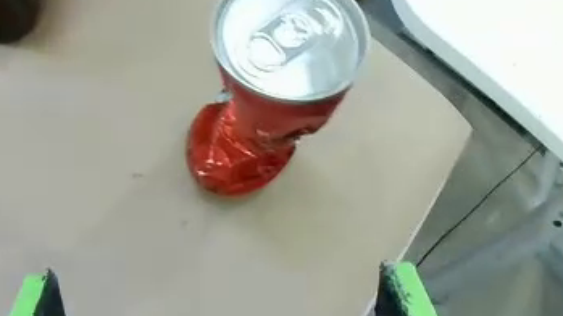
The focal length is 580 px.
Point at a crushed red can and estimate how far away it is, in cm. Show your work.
Location: (287, 33)
Edges: (220, 71), (341, 101)
Size in the image = sqrt((341 - 220)^2 + (101 - 71)^2) = 125 px
Real size ≈ 4.0 cm
Distance = focal length * real size / size in the image = 580 * 4.0 / 125 = 18.6 cm
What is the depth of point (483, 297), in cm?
125.9
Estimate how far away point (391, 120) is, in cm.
33.4
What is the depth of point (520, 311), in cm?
126.1
